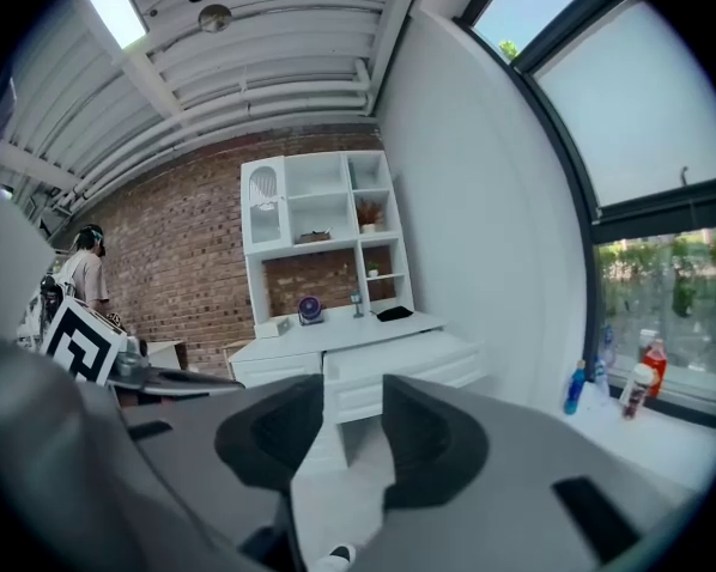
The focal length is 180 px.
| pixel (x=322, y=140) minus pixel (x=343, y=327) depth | 352 millimetres |
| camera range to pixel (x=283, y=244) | 1003 millimetres |
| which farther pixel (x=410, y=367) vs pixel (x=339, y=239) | pixel (x=339, y=239) |
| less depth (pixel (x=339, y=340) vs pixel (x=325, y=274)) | pixel (x=339, y=340) |
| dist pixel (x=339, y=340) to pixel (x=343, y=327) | 220 millimetres |
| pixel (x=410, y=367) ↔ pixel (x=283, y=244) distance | 918 millimetres |
